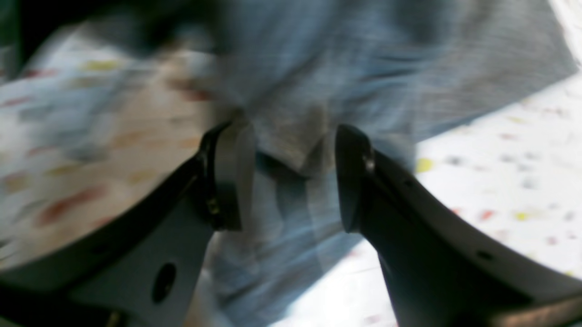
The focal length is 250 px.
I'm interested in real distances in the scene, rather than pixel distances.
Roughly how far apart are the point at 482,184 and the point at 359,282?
0.108 metres

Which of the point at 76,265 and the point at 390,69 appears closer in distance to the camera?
the point at 76,265

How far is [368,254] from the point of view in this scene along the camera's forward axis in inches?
6.27

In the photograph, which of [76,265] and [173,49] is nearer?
[76,265]

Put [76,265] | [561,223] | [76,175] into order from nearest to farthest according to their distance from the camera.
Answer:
1. [76,265]
2. [76,175]
3. [561,223]

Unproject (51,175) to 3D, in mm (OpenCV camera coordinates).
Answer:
(-136, 7, 139)

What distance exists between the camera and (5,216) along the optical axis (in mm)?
135

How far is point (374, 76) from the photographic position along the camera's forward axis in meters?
0.152

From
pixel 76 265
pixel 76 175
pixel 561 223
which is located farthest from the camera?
pixel 561 223

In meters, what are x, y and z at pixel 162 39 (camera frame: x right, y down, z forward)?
(-0.078, -0.075, 0.150)

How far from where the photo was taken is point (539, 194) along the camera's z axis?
175 millimetres

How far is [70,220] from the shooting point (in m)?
0.140

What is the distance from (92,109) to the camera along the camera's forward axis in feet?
0.469

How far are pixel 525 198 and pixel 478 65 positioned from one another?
0.327 ft

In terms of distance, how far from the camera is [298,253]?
155 mm

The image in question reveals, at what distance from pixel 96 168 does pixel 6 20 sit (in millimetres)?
99

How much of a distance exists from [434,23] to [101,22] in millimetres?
211

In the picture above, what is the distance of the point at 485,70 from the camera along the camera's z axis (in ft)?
0.575

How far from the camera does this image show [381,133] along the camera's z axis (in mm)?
150

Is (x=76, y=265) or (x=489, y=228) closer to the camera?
(x=76, y=265)

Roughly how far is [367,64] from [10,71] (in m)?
0.207

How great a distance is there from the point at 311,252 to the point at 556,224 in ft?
0.590

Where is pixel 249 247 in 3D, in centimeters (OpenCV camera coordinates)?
(-2.5, 5.1, 15.1)
